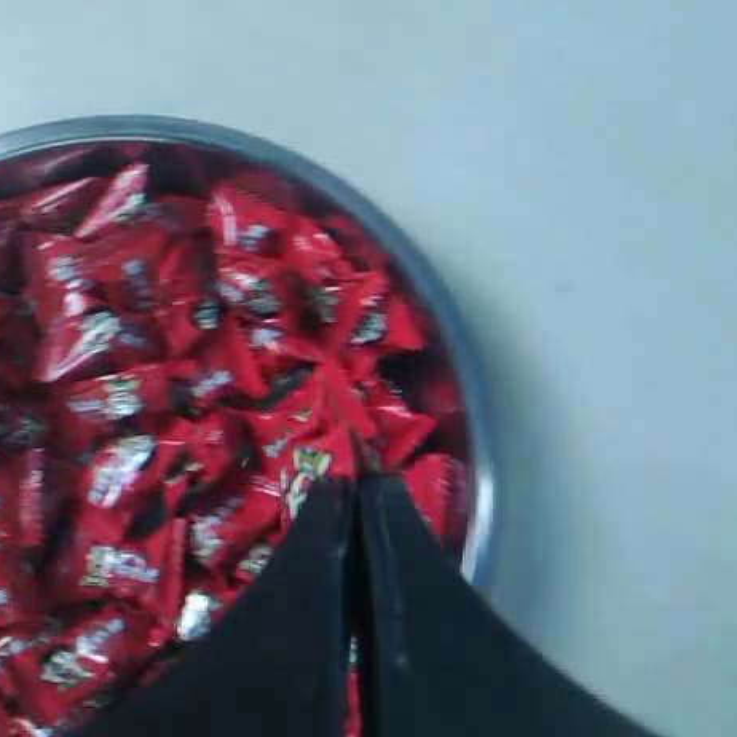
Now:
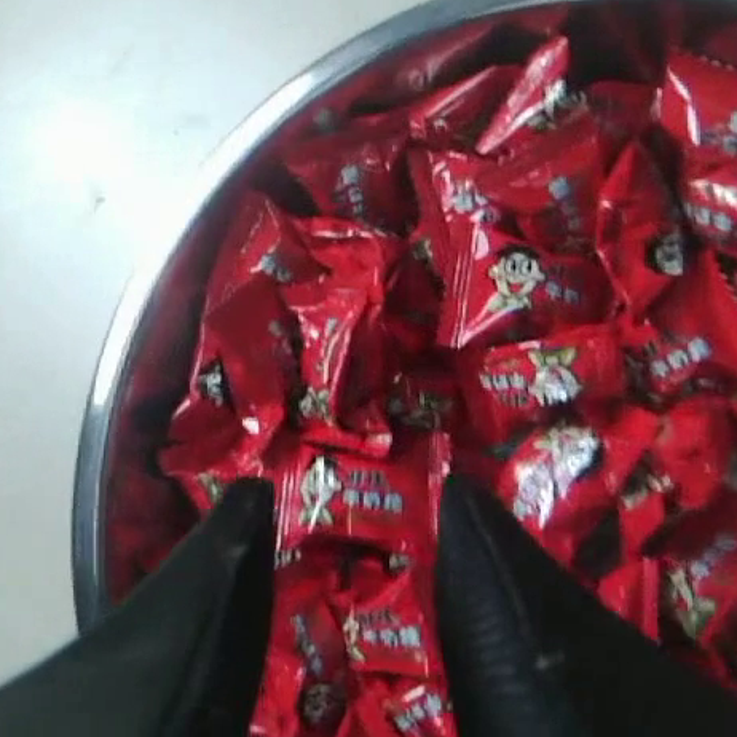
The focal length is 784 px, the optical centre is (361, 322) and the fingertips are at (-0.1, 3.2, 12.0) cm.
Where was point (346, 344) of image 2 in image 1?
out of view
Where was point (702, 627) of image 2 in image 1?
[212, 557]
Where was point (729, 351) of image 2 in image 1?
[242, 378]
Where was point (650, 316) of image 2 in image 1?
[192, 356]
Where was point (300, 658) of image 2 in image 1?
out of view
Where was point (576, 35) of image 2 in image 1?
[154, 163]
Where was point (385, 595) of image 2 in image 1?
out of view
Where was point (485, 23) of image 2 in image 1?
[89, 145]
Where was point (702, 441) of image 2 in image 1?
[222, 437]
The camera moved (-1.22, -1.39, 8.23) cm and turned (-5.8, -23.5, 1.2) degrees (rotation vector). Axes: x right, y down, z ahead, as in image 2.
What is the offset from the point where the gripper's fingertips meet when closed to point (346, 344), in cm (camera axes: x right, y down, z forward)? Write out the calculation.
In image 1: out of view, so can't triangulate
Estimated depth ≈ 18.1 cm
Right of the camera = (x - centre x) × depth / focal length = (346 - 361) × 18.1 / 784 = -0.3 cm
Down from the camera = (y - centre y) × depth / focal length = (344 - 322) × 18.1 / 784 = 0.5 cm
Offset = (right, down, depth) - fingertips = (-0.3, 0.5, 18.1) - (-0.1, 3.2, 12.0) = (-0.2, -2.7, 6.1) cm
Would the fingertips close on that exact spot? no
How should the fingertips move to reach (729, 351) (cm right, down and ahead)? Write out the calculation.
In image 1: (242, 378)
Lens distortion: small
With the camera's turn undone = (242, 378) rotated by (5.8, 23.5, -1.2) degrees = (570, 297)
Shift in x = 570 - 729 = -159 px
Pixels from centre = 570 - 361 = 209 px
Depth = (focal length × move right - pixels from centre × move ahead) / shift = (784 × (-1.22) - 209 × 8.23) / (-159) = (-956.48 - 1720.07) / (-159) = -2676.55 / (-159) = 16.8 cm
Right of the camera = (x - centre x) × depth / focal length = (729 - 361) × 16.8 / 784 = 7.9 cm
Down from the camera = (y - centre y) × depth / focal length = (351 - 322) × 16.8 / 784 = 0.6 cm
Offset = (right, down, depth) - fingertips = (7.9, 0.6, 16.8) - (-0.1, 3.2, 12.0) = (8.0, -2.6, 4.8) cm
Would the fingertips close on that exact spot? no
